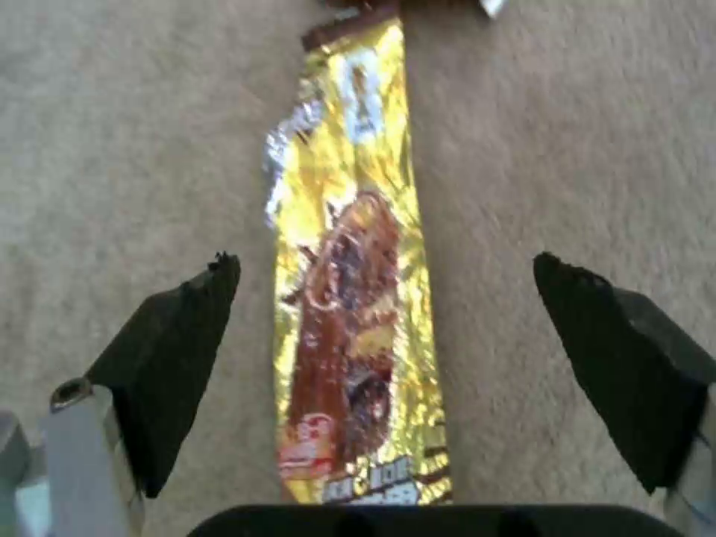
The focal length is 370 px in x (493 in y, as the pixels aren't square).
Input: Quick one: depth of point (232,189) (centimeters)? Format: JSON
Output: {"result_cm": 17.0}
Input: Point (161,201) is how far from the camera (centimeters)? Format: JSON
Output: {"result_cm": 16.9}
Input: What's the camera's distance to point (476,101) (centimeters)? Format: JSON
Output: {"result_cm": 17.9}
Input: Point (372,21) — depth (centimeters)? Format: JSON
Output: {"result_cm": 16.4}
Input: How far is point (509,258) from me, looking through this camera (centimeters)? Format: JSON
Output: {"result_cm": 16.8}
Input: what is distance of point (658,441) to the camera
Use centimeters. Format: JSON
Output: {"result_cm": 7.5}
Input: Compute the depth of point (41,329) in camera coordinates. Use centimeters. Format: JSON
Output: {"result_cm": 15.9}
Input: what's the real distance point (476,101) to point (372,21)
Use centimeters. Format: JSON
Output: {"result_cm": 5.8}
